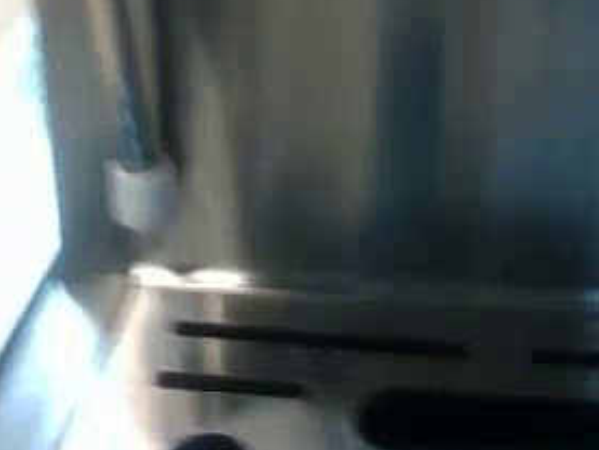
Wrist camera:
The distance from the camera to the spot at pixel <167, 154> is 28.7 centimeters.
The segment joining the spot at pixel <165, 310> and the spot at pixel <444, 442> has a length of 7.2 centimeters.
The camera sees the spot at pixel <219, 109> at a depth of 28.0 centimeters.
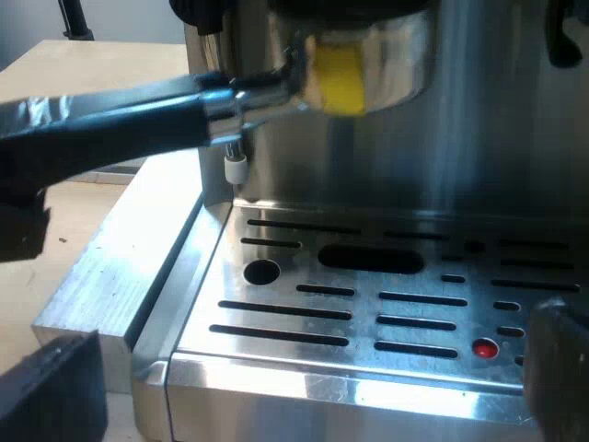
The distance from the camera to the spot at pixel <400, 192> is 31.7 centimeters.
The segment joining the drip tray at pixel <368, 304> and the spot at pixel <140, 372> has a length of 11.1 centimeters.
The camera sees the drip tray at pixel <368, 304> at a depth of 27.4 centimeters.
